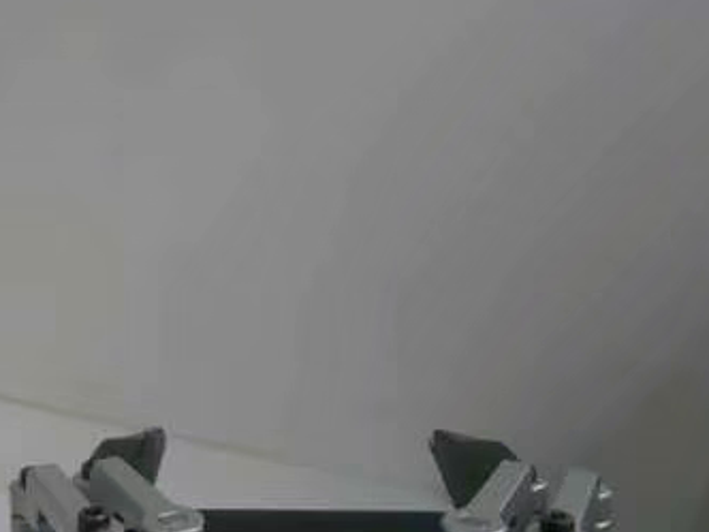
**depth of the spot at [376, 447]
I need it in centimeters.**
Roughly 59.0 cm.

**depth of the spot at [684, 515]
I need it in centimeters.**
Roughly 60.8 cm.

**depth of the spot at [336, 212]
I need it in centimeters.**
Roughly 55.6 cm.

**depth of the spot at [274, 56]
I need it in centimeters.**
Roughly 53.4 cm.

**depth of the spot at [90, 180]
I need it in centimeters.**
Roughly 54.3 cm.

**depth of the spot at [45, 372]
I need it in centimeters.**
Roughly 56.6 cm.

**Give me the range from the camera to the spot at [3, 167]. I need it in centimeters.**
Roughly 53.8 cm.

